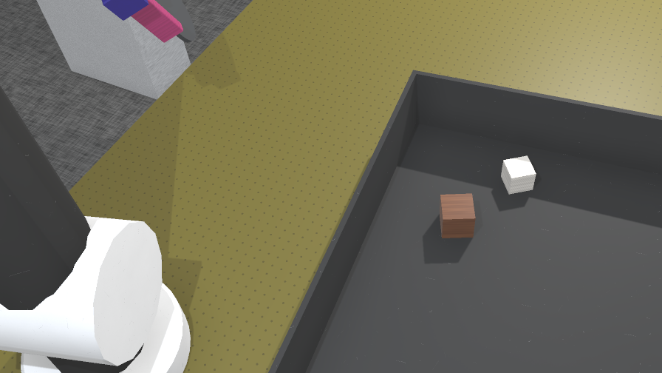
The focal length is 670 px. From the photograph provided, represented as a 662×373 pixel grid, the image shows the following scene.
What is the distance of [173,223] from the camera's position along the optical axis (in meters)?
0.699

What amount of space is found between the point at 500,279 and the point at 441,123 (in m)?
0.202

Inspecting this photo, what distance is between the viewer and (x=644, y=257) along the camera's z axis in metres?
0.619

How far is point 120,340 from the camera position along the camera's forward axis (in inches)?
19.43

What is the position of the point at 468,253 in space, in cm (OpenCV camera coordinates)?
(13.0, 6.4, 63.9)

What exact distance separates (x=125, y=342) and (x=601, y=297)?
15.93 inches

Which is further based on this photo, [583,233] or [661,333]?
[583,233]

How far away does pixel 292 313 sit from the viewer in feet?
2.027

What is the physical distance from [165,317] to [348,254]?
0.563 ft

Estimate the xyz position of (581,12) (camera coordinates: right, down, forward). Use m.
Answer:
(0.321, -0.223, 0.862)

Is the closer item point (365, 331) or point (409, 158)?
point (365, 331)

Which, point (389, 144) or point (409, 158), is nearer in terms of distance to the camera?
point (389, 144)

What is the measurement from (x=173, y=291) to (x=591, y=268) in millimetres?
392

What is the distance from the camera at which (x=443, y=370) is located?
566 mm

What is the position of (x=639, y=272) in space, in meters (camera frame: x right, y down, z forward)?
(0.280, 0.078, 0.609)

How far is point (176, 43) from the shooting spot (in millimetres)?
2249

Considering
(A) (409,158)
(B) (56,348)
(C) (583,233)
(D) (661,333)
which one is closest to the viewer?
(B) (56,348)

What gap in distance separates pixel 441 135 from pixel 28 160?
0.458 m

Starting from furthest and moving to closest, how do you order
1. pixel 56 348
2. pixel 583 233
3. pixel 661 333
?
pixel 583 233 → pixel 661 333 → pixel 56 348

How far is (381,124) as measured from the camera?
0.764 meters

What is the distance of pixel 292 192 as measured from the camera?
0.712 m

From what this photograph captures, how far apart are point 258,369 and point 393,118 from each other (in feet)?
0.888

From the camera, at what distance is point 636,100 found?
0.752 metres
